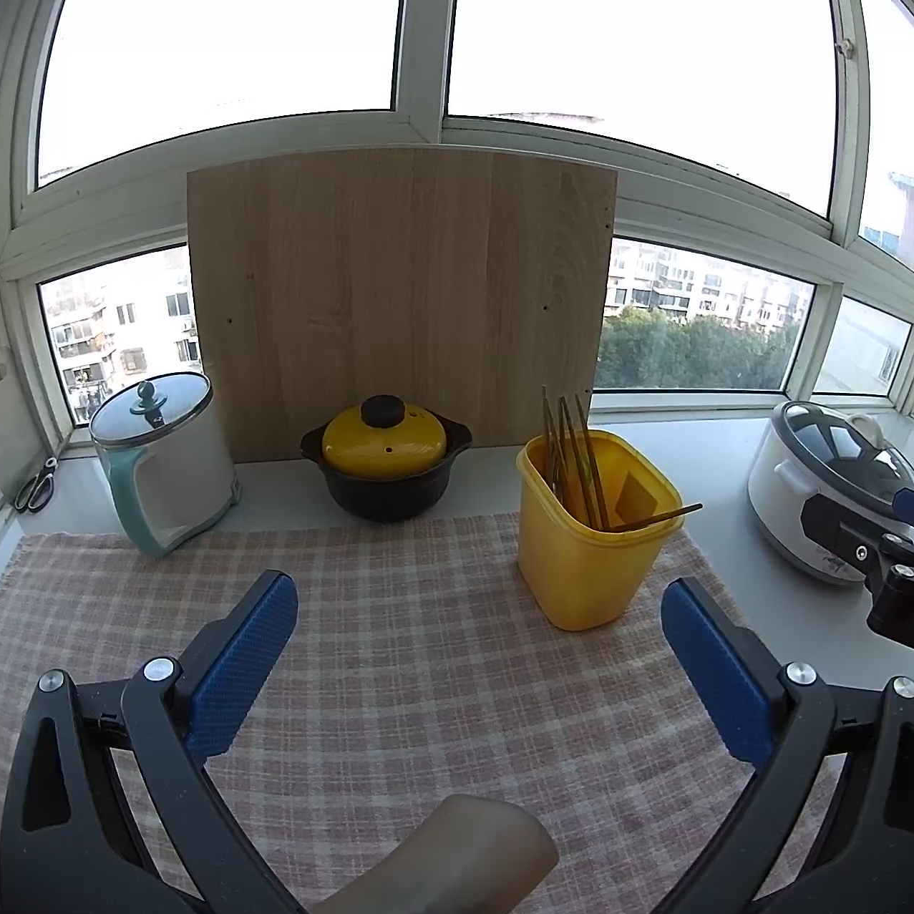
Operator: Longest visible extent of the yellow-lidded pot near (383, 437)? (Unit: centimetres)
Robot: 14.0 centimetres
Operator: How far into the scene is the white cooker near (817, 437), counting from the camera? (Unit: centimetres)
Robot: 50.4 centimetres
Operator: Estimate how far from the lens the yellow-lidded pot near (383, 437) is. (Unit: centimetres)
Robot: 47.0 centimetres
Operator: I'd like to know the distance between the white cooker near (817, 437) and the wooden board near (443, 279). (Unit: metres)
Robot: 0.572 metres
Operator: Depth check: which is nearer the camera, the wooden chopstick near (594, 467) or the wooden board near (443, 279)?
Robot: the wooden chopstick
